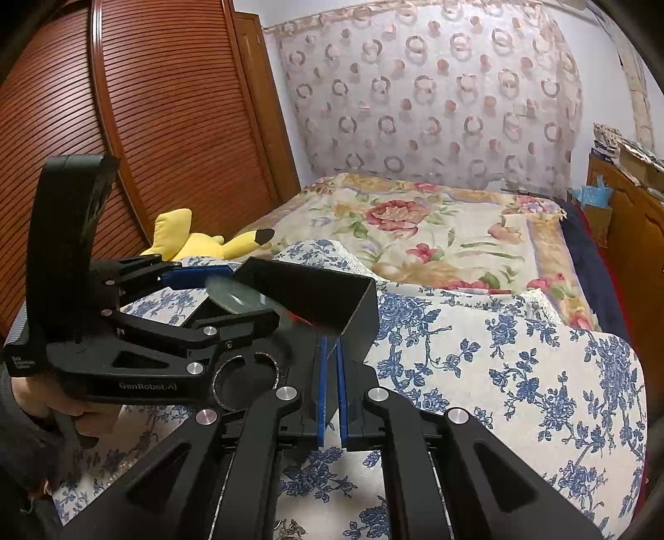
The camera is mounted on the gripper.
Of the spot at pixel column 379, row 229 and the spot at pixel column 311, row 170, the lower depth value goes to the spot at pixel column 379, row 229.
Looking through the camera, the spot at pixel column 459, row 313 is about 8.0 in away.
The distance from the camera to the spot at pixel column 535, row 229 is 28.6 in.
Depth-wise, of the spot at pixel column 251, row 167 and the spot at pixel column 484, row 290, the nearer is the spot at pixel column 484, row 290.
Along the camera's viewing axis, the spot at pixel column 340, row 298 is 8.0 in out.
